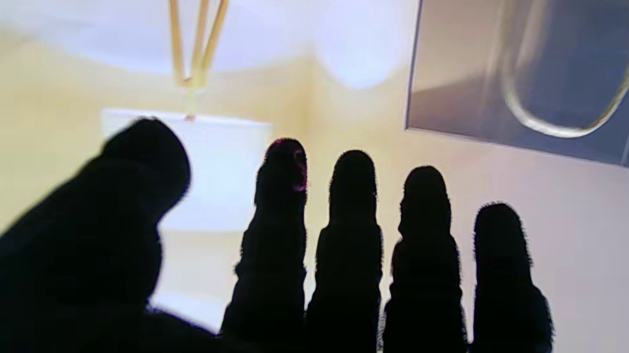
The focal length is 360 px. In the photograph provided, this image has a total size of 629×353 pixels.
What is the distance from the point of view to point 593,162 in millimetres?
501

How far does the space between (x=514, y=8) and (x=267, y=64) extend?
1.139 feet

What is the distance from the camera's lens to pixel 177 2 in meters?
0.525

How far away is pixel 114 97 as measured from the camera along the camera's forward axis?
53.9cm

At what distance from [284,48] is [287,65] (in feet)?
0.075

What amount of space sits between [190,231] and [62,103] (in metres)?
0.258

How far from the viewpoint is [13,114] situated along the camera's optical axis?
1.726 feet

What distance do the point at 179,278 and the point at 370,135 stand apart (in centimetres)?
37.6

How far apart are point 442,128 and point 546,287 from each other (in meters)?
0.322

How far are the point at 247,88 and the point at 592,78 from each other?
48.6 centimetres

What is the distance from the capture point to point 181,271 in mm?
565

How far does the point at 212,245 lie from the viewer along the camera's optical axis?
565 millimetres

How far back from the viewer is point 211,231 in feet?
1.844

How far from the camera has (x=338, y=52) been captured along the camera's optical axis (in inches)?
20.71

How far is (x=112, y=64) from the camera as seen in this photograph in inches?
21.00

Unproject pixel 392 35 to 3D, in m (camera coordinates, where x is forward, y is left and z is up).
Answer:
(0.512, -0.111, 0.201)

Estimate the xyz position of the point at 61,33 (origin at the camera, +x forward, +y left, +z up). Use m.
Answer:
(0.525, 0.359, 0.202)

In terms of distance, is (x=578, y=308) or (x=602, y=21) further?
(x=578, y=308)

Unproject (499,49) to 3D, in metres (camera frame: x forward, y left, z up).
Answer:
(0.491, -0.258, 0.176)
